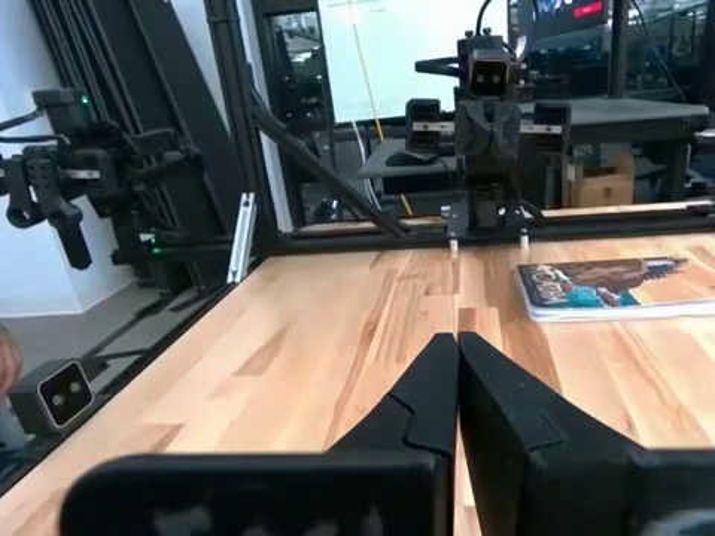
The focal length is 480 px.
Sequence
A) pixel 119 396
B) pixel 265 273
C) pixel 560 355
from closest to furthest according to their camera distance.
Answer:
pixel 560 355
pixel 119 396
pixel 265 273

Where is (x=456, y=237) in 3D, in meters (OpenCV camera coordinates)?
(0.151, -0.046, 0.721)

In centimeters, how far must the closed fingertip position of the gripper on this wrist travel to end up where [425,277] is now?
53.4

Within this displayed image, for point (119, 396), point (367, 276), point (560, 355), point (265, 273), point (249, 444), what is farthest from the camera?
point (265, 273)

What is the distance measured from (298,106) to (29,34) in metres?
1.624

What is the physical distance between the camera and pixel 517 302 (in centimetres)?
53.0

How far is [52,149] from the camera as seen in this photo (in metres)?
0.695

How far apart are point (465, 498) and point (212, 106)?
330.5cm

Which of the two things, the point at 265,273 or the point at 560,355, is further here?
the point at 265,273

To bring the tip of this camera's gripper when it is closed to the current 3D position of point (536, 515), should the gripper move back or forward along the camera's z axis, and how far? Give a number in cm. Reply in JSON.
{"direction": "back", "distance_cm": 5.3}

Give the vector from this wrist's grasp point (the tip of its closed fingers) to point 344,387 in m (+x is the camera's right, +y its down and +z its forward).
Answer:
(-0.033, 0.087, 0.322)

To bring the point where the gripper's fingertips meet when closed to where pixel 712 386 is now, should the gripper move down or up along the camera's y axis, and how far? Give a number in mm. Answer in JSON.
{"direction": "down", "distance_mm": 75}

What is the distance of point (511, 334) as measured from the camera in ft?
1.540

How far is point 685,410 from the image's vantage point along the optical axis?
1.083ft

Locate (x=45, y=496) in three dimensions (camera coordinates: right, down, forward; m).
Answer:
(-0.215, 0.159, 0.362)

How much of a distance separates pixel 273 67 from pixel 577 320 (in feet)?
11.797

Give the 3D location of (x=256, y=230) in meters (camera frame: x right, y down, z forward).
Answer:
(-0.157, -0.061, 0.795)

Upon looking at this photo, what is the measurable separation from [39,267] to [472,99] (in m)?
2.829

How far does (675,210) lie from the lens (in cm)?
71.0

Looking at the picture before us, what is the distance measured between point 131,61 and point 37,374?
2730 millimetres

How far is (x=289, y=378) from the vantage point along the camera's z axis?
17.94 inches

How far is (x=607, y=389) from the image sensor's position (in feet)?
1.208

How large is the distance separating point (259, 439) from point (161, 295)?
286.9 cm

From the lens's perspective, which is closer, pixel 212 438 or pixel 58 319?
pixel 212 438

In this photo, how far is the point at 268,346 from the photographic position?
1.708 ft

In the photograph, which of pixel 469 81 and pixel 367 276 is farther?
pixel 367 276

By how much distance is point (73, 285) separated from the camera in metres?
2.842
